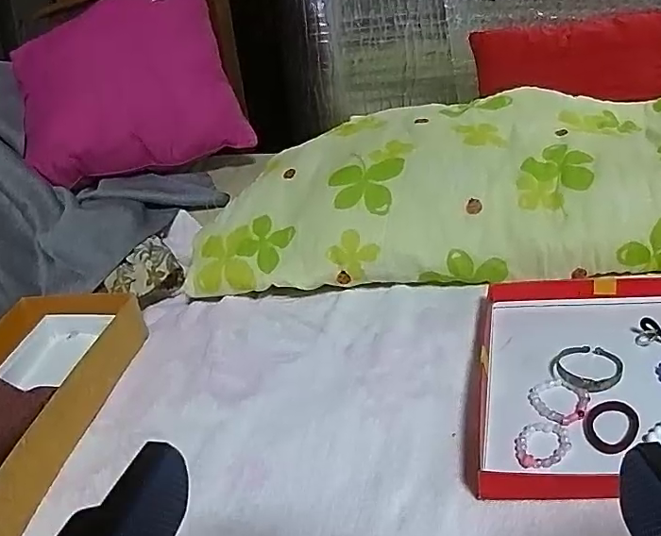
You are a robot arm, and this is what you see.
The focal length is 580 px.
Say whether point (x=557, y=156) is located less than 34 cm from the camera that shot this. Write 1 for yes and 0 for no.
0
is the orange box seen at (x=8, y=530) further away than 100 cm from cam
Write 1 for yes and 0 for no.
0
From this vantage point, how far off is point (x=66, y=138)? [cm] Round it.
about 86 cm
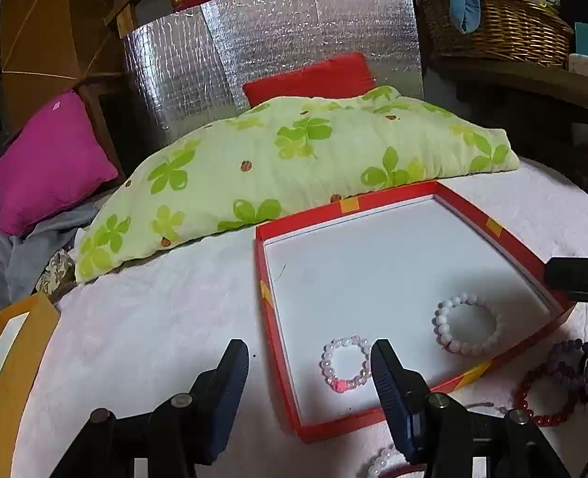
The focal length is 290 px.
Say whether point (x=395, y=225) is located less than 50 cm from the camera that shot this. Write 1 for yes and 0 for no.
1
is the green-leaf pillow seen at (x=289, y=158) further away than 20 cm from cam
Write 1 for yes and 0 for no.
1
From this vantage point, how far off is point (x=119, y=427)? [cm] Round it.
about 6 cm
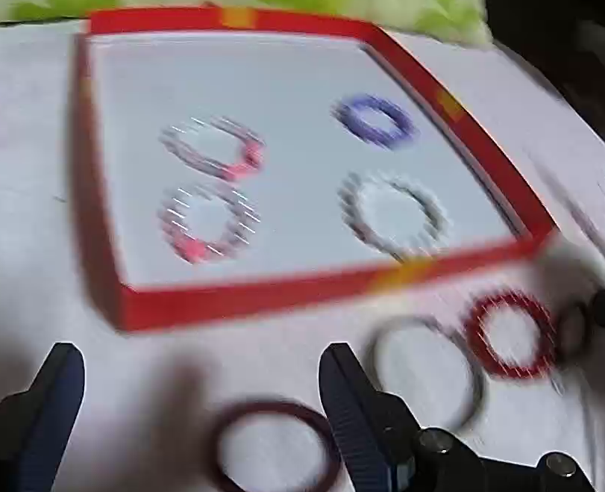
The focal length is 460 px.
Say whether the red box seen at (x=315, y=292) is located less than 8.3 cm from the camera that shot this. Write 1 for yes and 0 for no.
0
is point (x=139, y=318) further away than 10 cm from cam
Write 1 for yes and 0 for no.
1
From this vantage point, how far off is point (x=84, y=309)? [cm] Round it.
about 18 cm
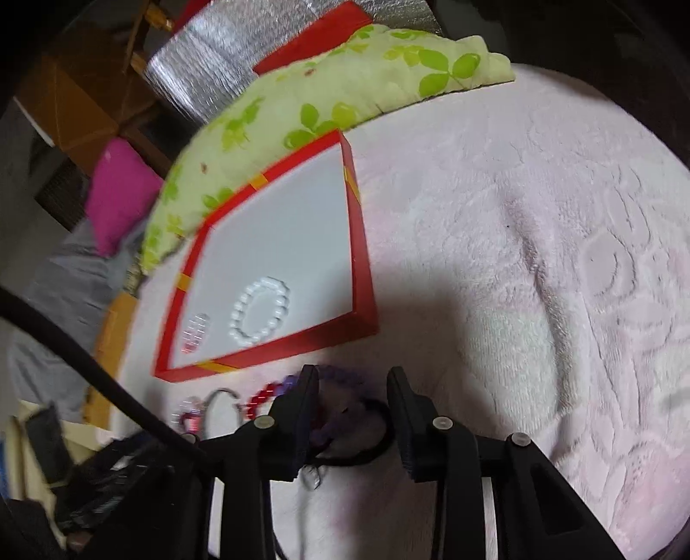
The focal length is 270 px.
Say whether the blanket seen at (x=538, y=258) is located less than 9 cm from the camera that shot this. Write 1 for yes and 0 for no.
0
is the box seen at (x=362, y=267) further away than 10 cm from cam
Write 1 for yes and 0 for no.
1
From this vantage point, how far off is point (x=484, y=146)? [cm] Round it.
about 20 cm
